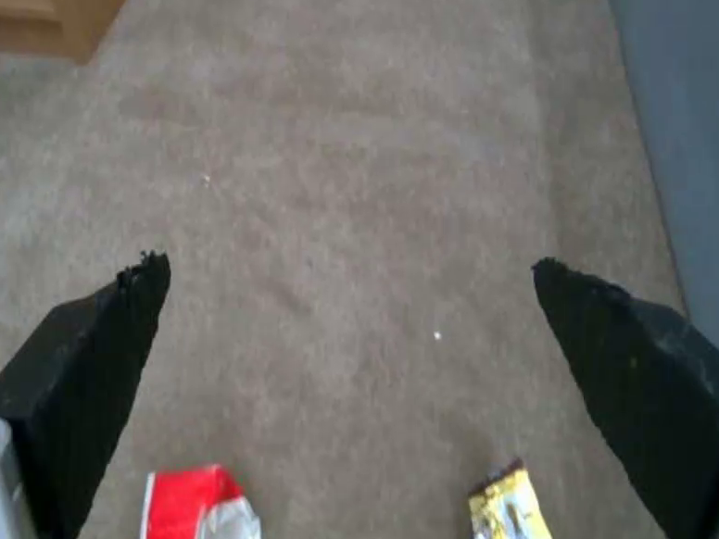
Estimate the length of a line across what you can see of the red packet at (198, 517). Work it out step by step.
Actual size ≈ 9.3 cm
Endpoints: (141, 524), (254, 512)
Size in the image = √((254 - 141)² + (524 - 512)²) = 114 px
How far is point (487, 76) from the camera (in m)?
0.647
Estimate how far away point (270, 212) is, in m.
0.546
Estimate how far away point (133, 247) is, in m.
0.532
